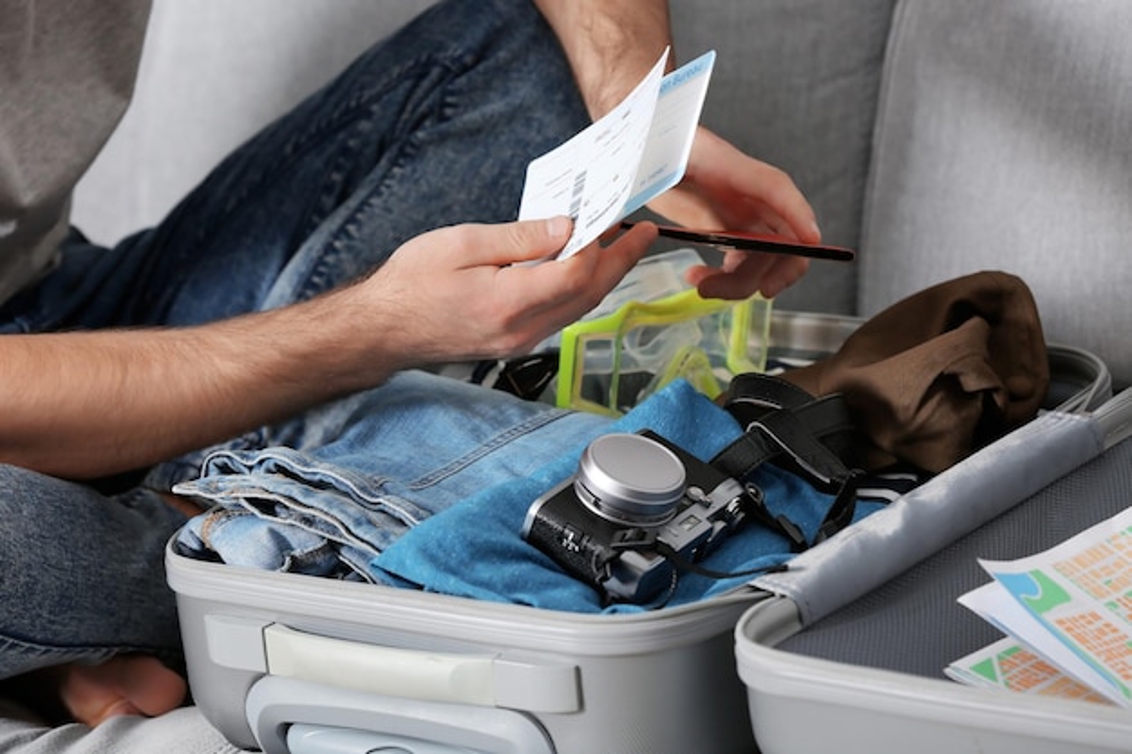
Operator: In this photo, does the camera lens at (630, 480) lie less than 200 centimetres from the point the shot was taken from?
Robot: Yes.
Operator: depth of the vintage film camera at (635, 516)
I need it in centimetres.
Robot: 116.4
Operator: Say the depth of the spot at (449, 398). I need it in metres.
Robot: 1.360
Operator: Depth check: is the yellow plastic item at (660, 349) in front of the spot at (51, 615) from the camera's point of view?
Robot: No.
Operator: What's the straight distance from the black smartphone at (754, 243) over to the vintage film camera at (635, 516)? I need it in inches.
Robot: 8.0
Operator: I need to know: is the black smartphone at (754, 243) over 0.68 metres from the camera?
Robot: Yes.
